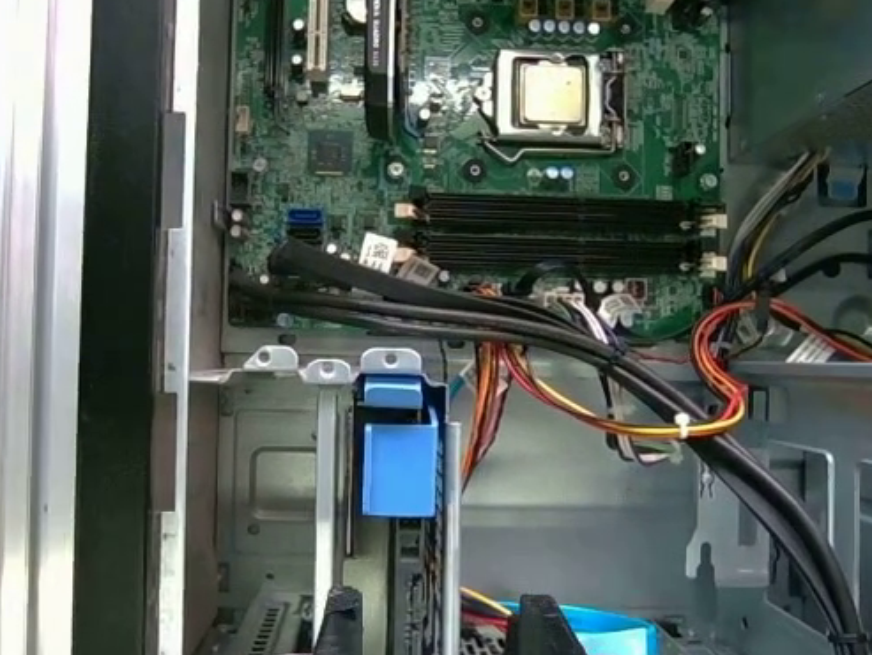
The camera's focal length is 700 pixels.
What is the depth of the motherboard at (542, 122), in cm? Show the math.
Physical size ≈ 24.4 cm
Endpoints: (231, 119), (719, 124)
Size in pixels = √((719 - 231)² + (124 - 119)²) = 488 px
Distance from the camera = focal length · physical size / size in pixels = 700 · 24.4 / 488 = 35.0 cm
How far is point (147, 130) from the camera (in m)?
0.183
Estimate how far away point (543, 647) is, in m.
0.126
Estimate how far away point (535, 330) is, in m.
0.279
